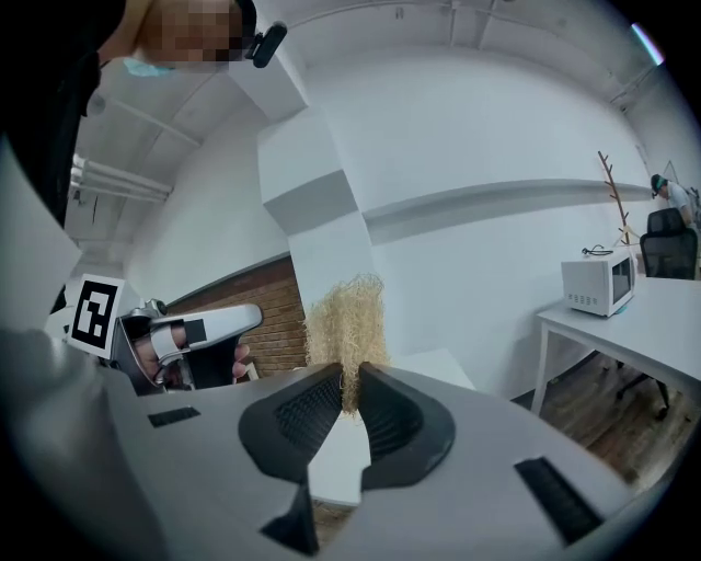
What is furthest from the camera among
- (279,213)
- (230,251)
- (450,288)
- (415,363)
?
(230,251)

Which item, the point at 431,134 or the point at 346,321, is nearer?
the point at 346,321

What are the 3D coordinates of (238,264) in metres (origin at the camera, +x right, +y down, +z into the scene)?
(-0.717, -0.103, 0.932)

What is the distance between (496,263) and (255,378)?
1785 millimetres

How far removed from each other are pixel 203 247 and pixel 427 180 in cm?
153.3

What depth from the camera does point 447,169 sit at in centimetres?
64.0

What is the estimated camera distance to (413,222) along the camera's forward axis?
82.1 cm

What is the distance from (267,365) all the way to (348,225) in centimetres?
113.4

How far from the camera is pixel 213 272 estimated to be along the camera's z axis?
0.989 m

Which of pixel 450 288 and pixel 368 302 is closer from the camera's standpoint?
pixel 368 302

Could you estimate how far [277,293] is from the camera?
3.401 feet

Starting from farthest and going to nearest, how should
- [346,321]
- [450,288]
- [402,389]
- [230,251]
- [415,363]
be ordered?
1. [230,251]
2. [450,288]
3. [415,363]
4. [346,321]
5. [402,389]

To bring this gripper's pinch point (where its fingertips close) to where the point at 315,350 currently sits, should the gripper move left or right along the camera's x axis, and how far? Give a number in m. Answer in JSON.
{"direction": "left", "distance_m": 0.020}

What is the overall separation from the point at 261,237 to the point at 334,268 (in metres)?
0.510

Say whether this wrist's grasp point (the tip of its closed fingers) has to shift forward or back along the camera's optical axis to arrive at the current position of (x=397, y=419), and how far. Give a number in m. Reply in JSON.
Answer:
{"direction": "back", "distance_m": 0.044}

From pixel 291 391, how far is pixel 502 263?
1.088 metres

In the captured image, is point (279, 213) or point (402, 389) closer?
point (402, 389)

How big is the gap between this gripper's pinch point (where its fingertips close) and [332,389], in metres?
0.021

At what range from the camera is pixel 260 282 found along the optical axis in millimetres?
1062

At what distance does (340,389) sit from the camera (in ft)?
0.332

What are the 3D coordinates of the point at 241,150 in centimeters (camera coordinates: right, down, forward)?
(-78.9, -93.8, 87.8)

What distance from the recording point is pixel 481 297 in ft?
2.479

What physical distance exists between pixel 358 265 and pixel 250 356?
3.704 feet

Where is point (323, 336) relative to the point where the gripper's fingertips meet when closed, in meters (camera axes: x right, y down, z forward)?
(-0.014, -0.011, 0.013)

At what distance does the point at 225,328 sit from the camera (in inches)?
5.05

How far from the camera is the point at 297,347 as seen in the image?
102.9 cm

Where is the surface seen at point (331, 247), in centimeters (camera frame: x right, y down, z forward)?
(-9.2, -15.6, 75.0)
